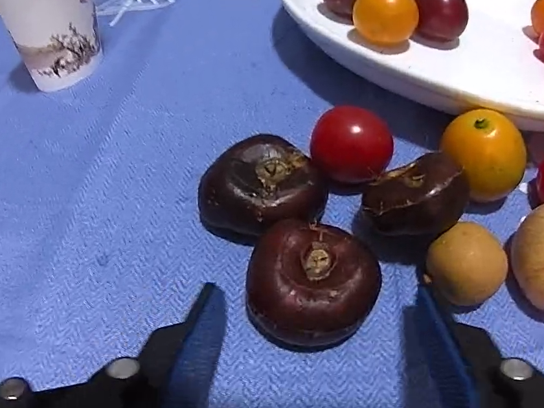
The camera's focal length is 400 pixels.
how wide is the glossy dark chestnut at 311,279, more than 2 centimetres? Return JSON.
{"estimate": true}
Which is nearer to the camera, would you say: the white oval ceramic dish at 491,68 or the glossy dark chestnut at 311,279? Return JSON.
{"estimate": "glossy dark chestnut"}
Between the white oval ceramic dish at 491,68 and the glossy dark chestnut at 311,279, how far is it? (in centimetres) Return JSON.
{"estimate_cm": 18.2}
